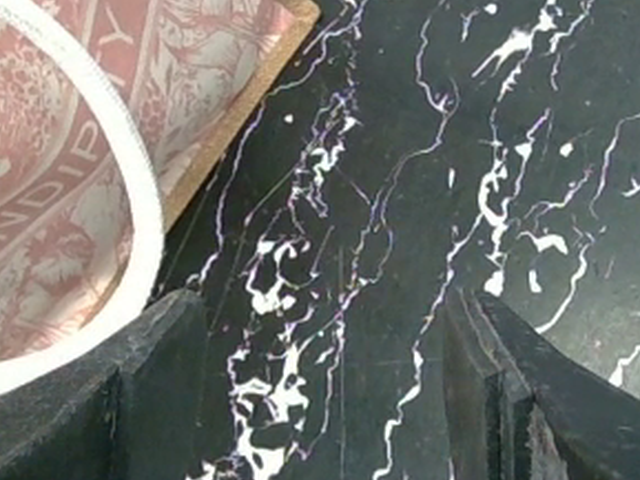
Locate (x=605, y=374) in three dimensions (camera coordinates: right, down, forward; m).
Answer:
(0.131, 0.062, 0.394)

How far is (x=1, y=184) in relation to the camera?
35.4 centimetres

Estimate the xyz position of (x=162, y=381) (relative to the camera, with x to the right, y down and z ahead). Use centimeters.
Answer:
(-2.0, 1.8, 11.4)

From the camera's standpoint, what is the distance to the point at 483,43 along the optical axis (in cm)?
45.5

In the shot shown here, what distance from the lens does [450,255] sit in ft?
1.430

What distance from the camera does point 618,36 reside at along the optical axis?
1.400 ft

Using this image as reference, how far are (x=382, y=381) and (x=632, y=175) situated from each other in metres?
0.158

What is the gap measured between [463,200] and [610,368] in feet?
0.358

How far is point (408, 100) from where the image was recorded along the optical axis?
0.464 metres

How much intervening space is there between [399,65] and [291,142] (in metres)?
0.074

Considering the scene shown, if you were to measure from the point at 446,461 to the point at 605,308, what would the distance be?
0.341ft

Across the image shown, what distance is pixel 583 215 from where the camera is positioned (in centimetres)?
41.4

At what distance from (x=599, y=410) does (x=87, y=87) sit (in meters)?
0.268

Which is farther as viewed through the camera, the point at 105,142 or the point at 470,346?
the point at 105,142

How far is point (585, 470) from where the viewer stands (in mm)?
71

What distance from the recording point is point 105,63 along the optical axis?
386mm

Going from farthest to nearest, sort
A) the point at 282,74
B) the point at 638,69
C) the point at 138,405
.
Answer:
the point at 282,74
the point at 638,69
the point at 138,405

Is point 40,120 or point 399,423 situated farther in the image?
point 399,423

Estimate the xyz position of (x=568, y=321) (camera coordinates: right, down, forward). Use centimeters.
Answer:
(11.7, 3.9, 40.6)

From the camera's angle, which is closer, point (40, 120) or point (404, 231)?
point (40, 120)

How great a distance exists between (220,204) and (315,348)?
4.02 inches

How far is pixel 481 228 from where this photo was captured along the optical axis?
0.433 metres

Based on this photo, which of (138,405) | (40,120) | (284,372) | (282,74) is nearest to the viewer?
(138,405)
